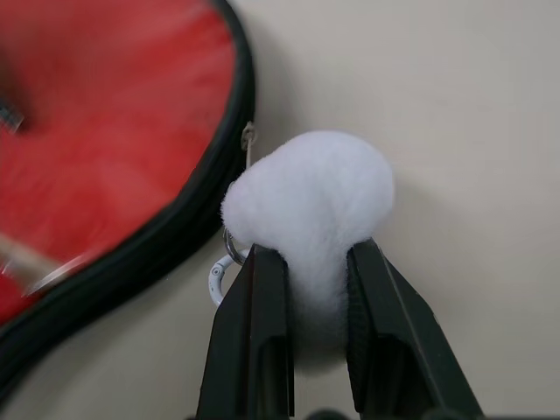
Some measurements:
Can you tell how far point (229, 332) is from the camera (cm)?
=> Its depth is about 6.2 cm.
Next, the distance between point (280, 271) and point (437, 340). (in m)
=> Estimated: 0.030 m.
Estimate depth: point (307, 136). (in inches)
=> I'd estimate 3.5 in.
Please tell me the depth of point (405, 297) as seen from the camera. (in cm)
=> 6.4 cm, roughly.
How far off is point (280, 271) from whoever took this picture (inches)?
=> It's roughly 2.6 in from the lens.
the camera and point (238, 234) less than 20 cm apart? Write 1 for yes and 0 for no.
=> 1
